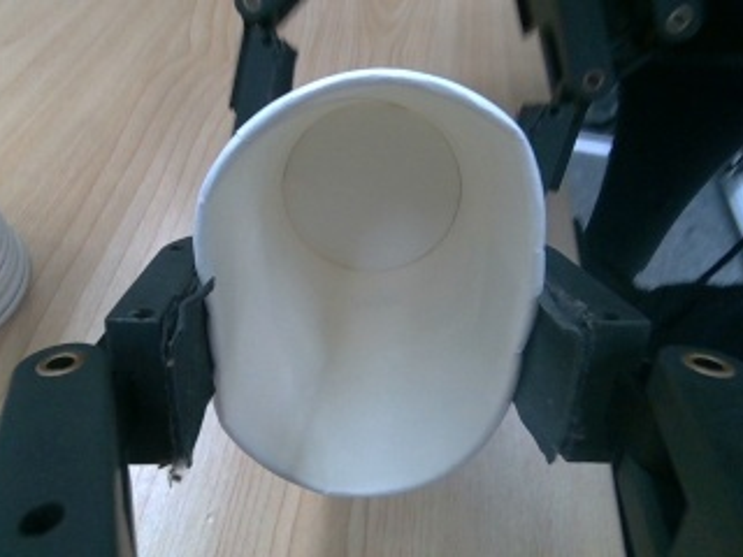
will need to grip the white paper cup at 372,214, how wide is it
5.7 centimetres
